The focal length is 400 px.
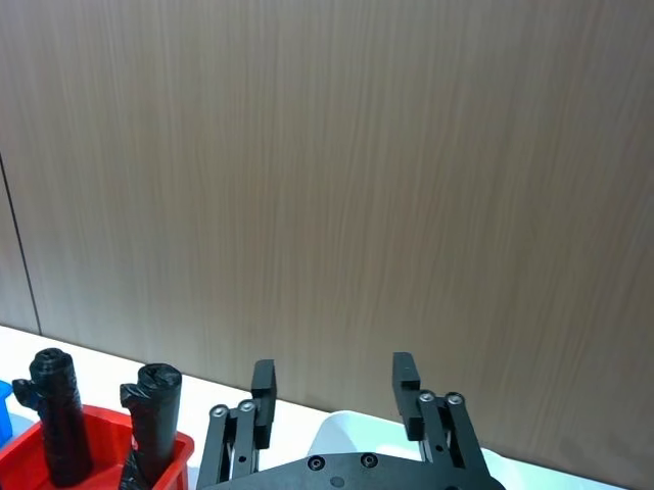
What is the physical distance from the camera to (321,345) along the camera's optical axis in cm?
53.9

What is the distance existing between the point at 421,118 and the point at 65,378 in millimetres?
446

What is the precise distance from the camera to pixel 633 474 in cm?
47.8

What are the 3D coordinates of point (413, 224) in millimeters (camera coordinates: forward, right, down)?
(447, 98, -24)

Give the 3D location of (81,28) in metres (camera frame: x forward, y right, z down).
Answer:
(0.486, -0.297, -0.266)

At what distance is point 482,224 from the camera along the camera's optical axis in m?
0.425

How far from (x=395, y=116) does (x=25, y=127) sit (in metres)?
0.512

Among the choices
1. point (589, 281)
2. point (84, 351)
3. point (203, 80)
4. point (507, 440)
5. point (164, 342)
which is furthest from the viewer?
point (84, 351)

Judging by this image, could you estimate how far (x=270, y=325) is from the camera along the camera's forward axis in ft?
1.808

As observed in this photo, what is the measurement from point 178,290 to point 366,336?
0.275 metres

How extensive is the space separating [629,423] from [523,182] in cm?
31.2

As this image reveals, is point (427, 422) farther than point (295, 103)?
No

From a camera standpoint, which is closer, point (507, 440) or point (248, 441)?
point (248, 441)

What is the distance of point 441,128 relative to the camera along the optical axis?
15.97 inches

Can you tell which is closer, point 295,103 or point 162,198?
point 295,103

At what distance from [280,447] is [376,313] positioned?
0.214 m

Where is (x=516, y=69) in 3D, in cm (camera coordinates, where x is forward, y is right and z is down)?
(37.0, 17.7, -16.3)

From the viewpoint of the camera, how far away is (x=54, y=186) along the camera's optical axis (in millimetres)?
577

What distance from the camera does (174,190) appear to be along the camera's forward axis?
1.719 ft

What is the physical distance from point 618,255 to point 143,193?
0.561 m

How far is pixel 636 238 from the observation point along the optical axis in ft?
1.277

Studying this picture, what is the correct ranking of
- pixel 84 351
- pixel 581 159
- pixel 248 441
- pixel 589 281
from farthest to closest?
1. pixel 84 351
2. pixel 589 281
3. pixel 581 159
4. pixel 248 441

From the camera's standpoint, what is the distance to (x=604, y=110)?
1.184 ft
